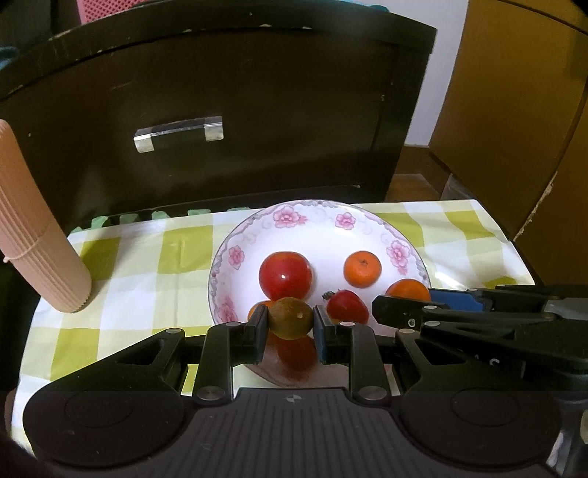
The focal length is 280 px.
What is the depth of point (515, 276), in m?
0.254
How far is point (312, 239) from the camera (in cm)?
27.1
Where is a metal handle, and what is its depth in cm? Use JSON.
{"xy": [199, 130], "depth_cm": 23.8}
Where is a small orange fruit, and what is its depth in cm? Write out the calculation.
Position in the image: (362, 267)
Endpoints: (343, 269), (381, 269)
Size in pixels = 381 - 343 = 38 px
Physical size ~ 3.3 cm
Distance = focal length * physical size / size in pixels = 280 * 3.3 / 38 = 24.3 cm
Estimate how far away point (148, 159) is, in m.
0.262
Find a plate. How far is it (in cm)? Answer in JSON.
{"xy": [325, 231], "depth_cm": 27.4}
